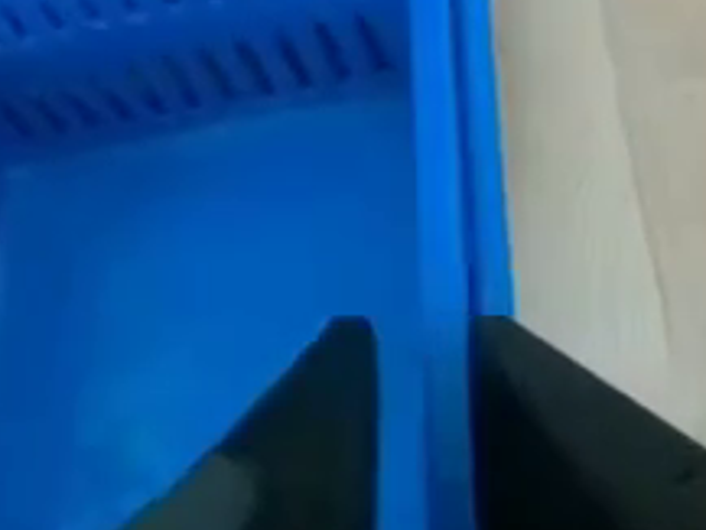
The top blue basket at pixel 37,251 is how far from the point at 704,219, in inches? 5
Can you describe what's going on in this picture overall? A blue plastic basket with slotted walls fills much of the view, and its visible interior looks empty. Two dark gripper fingers reach in from the bottom, one on each side of the basket's edge. A pale, wood-like surface shows on the right, and the picture is rather blurry.
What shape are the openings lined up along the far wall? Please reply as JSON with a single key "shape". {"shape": "narrow elongated slots"}
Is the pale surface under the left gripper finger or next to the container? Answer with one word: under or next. Next
